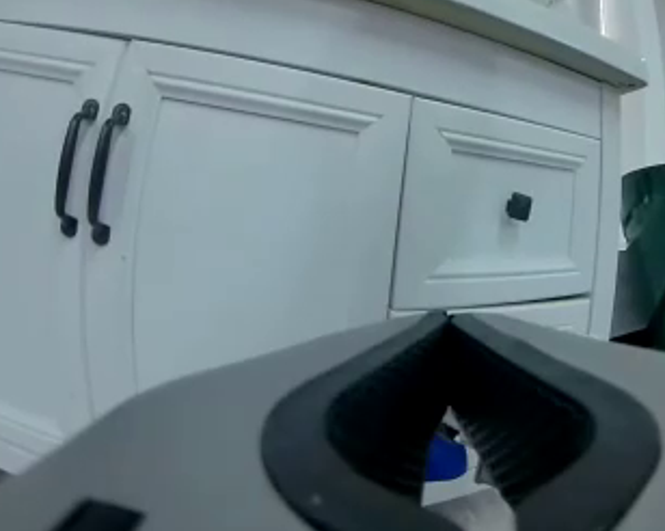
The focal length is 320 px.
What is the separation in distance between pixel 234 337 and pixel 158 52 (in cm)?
27.3

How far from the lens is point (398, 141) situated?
304 millimetres

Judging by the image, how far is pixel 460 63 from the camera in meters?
0.289

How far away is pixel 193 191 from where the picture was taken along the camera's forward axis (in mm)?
303

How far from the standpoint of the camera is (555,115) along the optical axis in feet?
1.019

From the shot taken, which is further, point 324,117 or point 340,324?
point 340,324

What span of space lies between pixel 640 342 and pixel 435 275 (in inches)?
46.65

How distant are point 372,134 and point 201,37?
0.192 m

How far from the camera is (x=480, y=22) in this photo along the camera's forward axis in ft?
0.849

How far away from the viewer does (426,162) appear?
31.0 cm

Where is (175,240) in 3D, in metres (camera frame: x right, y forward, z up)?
(-0.143, 0.311, 0.017)

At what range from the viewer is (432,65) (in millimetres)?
289

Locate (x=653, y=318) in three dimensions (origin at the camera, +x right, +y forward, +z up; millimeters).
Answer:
(1024, 788, -270)

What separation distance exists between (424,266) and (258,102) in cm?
22.9

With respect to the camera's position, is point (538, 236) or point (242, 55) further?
point (538, 236)

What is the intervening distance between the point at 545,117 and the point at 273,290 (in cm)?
36.8

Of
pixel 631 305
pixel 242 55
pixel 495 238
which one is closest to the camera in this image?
pixel 242 55

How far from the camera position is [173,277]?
0.317m

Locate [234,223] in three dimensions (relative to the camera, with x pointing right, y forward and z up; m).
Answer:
(-0.090, 0.312, 0.036)

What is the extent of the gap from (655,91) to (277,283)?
1.657 metres

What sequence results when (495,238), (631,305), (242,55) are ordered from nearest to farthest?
(242,55) < (495,238) < (631,305)

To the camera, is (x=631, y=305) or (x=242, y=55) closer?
(x=242, y=55)

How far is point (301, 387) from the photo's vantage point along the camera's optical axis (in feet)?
0.268
